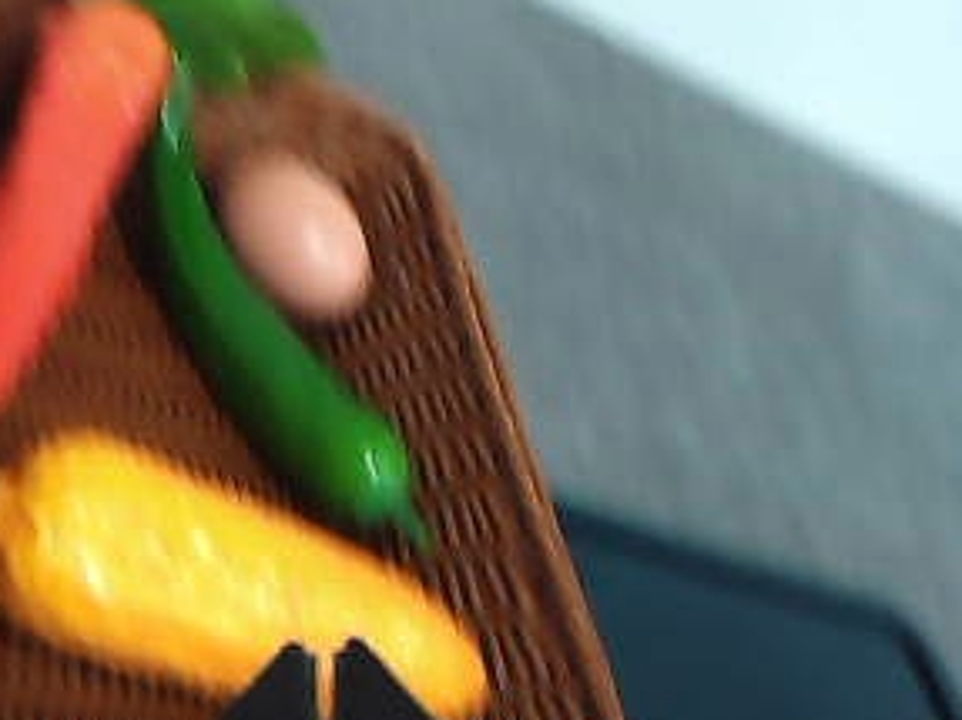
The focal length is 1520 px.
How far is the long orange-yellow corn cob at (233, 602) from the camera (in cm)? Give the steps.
True size ≈ 4.5 cm
Edges: (198, 690), (271, 510)
Size in the image = sqrt((271 - 198)^2 + (690 - 510)^2) = 194 px
Depth = focal length * true size / size in the image = 1520 * 4.5 / 194 = 35.3 cm
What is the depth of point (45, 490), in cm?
33.4
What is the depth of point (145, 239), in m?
0.471
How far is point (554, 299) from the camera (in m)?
0.651
